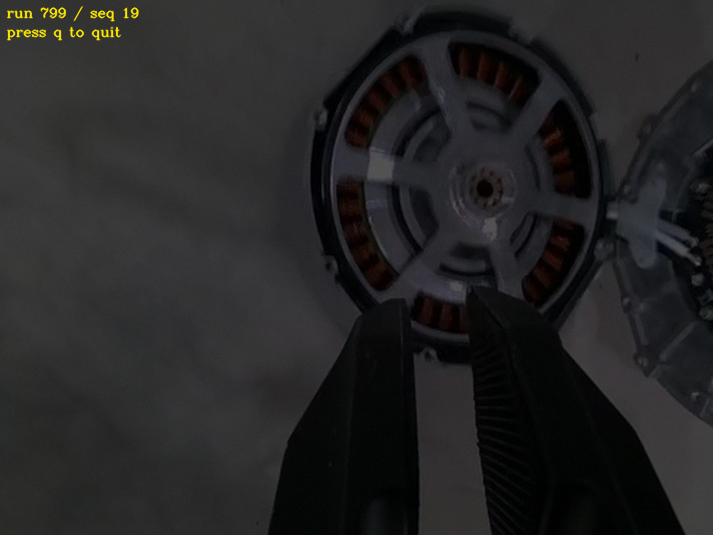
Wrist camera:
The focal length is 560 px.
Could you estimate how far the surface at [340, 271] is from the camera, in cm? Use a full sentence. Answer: The z-distance from the camera to the surface at [340, 271] is 15.2cm.
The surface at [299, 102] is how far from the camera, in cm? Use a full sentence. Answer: The depth of the surface at [299, 102] is 15.3cm.
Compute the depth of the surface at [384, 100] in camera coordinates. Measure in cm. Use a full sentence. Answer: The surface at [384, 100] is at a depth of 14.7cm.
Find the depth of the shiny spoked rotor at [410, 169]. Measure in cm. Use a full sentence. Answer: The shiny spoked rotor at [410, 169] lies at roughly 14.0cm from the camera.
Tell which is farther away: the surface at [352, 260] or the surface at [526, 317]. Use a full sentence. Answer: In this photo, of the surface at [352, 260] and the surface at [526, 317], the more distant one is the surface at [352, 260].
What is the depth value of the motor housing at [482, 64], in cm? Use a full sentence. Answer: In camera coordinates, the motor housing at [482, 64] has a depth of 14.5cm.
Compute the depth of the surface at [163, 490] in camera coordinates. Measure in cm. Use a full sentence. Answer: From where the picture was taken, the surface at [163, 490] is about 14.1cm away.
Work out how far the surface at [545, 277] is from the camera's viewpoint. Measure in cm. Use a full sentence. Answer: The range from the camera to the surface at [545, 277] is 14.4cm.
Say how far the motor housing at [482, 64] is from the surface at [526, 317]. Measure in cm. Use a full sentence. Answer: The surface at [526, 317] lies at a distance from the motor housing at [482, 64] of about 8.8cm.
